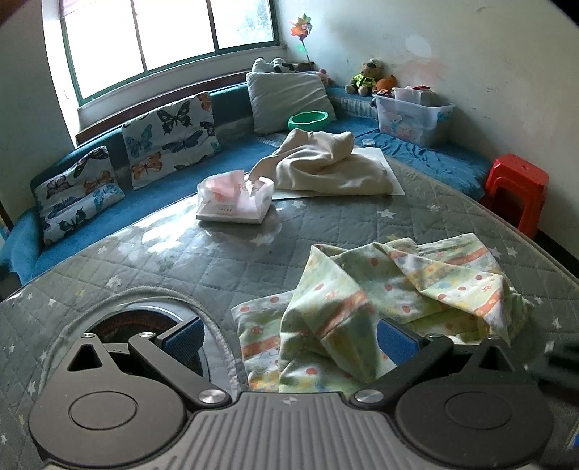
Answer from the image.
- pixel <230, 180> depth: 397mm
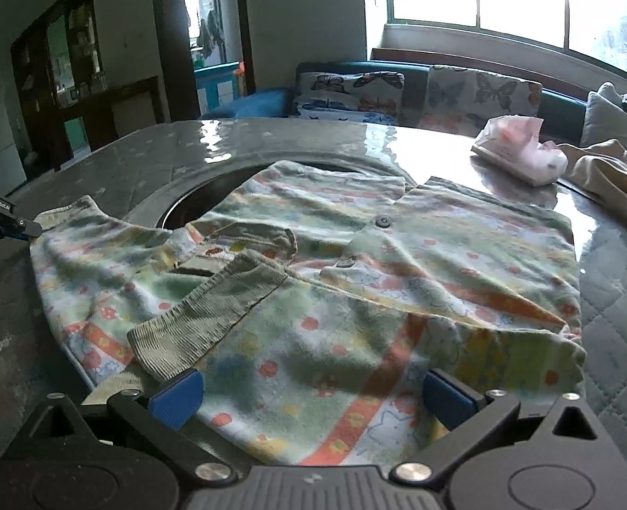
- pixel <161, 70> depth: 2293mm
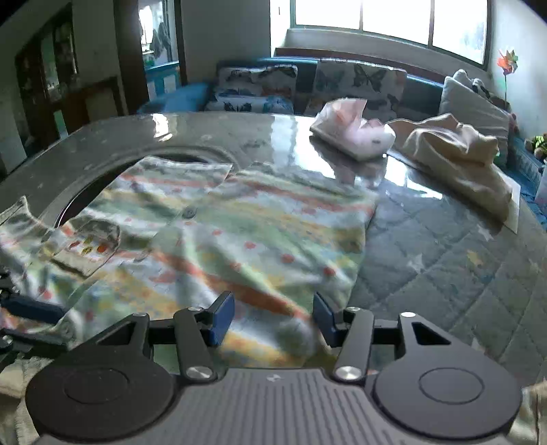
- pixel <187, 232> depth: 224mm
